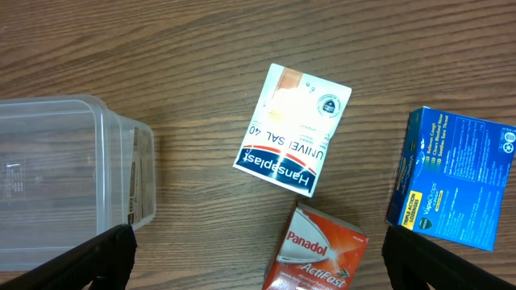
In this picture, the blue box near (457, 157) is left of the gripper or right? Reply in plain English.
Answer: To center on the blue box near (457, 157), the arm must translate right.
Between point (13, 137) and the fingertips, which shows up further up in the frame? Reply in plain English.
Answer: In the frame, point (13, 137) appears further up.
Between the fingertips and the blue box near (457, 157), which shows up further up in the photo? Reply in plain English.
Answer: In the photo, the blue box near (457, 157) appears further up.
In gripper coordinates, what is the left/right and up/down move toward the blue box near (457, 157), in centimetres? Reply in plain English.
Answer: Aligning the claw with the blue box near (457, 157) in the tool frame takes 17.8 centimetres to the right and 3.5 centimetres down.
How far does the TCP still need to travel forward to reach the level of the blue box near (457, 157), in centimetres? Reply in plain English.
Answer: The forward distance from the fingertips along the gripper's axis to the blue box near (457, 157) is 13.3 centimetres.
